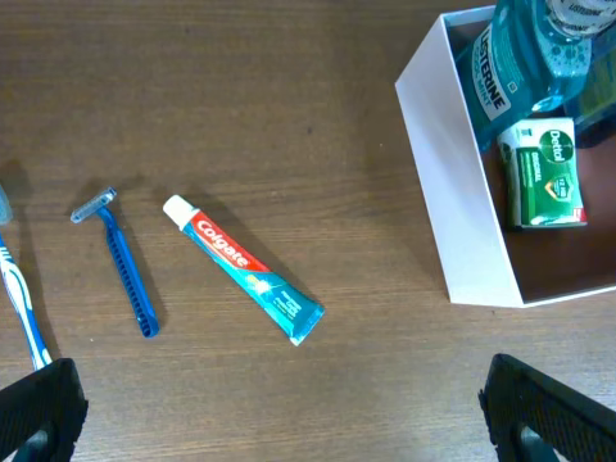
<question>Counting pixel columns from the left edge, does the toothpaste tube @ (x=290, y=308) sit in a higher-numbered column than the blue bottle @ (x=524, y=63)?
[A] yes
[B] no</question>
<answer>B</answer>
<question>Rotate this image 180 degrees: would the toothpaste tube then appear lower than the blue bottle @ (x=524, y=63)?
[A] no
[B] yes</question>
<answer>A</answer>
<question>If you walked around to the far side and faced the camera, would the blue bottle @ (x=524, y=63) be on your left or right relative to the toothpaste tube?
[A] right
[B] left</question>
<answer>B</answer>
